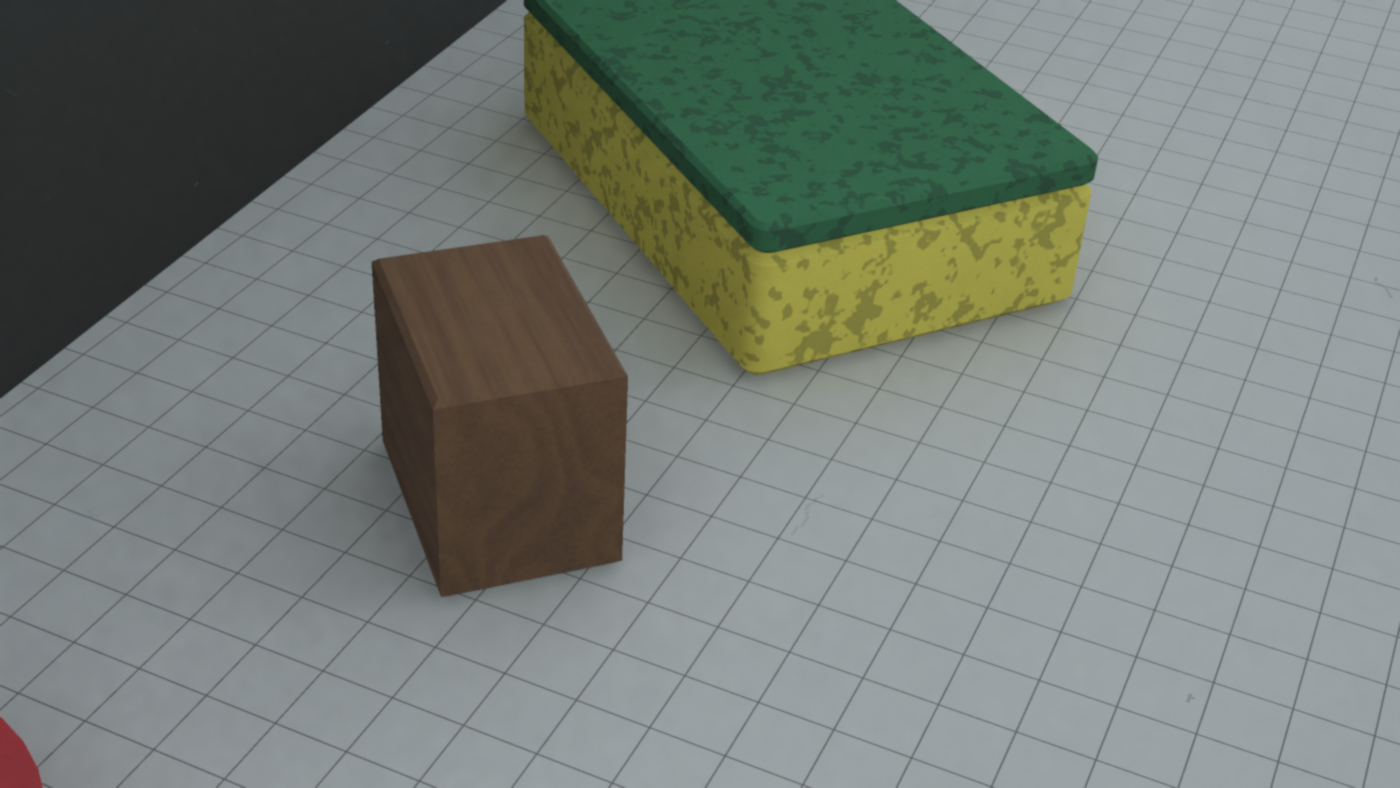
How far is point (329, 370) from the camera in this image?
332 millimetres

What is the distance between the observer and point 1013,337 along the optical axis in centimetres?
35.1

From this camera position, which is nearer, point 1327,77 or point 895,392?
point 895,392

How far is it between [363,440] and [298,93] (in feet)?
0.331

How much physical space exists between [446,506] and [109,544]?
0.190 feet

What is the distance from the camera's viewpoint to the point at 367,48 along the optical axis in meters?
0.405

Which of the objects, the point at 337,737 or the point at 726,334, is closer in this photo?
the point at 337,737

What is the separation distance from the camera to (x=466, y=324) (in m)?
0.279

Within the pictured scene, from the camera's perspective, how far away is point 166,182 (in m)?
0.349

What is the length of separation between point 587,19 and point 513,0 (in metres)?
0.089

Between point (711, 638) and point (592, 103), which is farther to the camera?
point (592, 103)

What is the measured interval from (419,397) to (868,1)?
0.167m

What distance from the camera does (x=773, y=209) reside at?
0.321m

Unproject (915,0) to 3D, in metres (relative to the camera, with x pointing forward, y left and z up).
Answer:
(0.475, -0.055, 0.100)

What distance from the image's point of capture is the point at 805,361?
33.8 cm

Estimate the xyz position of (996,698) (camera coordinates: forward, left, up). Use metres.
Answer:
(0.273, -0.043, -0.045)

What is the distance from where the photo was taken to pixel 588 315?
0.927 feet
